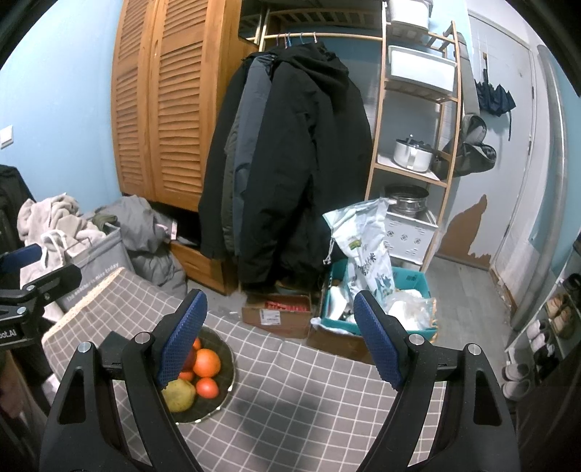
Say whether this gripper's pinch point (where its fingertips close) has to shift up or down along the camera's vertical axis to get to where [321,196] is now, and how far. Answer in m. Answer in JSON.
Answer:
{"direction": "up", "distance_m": 0.143}

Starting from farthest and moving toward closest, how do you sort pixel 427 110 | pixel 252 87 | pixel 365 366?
pixel 427 110, pixel 252 87, pixel 365 366

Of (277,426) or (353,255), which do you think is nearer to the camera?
(277,426)

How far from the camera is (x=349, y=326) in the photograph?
0.543 meters

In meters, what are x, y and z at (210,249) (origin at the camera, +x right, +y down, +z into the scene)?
(-0.247, 0.051, 0.763)

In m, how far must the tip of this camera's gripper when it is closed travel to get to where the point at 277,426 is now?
0.350

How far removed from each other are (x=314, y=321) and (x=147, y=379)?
23.48 inches

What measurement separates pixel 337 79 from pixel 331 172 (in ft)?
1.037

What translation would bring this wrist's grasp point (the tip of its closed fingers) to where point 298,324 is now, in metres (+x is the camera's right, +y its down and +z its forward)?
(0.066, 0.309, 0.688)

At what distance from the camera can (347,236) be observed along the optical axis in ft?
1.820

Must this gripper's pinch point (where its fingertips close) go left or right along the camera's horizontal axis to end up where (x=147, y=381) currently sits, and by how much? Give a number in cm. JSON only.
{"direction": "left", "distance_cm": 4.3}

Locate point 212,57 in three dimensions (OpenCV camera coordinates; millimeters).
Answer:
(-221, -572, 532)

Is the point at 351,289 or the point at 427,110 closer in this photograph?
the point at 351,289

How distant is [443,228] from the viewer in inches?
37.34

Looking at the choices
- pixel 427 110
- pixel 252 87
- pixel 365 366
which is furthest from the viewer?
pixel 427 110

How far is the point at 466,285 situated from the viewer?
1146 mm

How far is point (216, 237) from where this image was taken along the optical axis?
0.740m

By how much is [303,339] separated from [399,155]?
796mm

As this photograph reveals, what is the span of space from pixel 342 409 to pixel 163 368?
0.432 metres

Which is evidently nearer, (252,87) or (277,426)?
(277,426)

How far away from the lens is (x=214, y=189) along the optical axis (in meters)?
0.681

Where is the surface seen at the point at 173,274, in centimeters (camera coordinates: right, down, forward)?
(-52.8, 19.5, 100.3)

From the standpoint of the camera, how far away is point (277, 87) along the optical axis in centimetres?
51.2

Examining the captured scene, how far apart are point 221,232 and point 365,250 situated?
18.17 inches

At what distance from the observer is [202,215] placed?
29.22 inches

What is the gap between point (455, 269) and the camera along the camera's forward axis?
131.2 centimetres

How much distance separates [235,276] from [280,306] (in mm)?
279
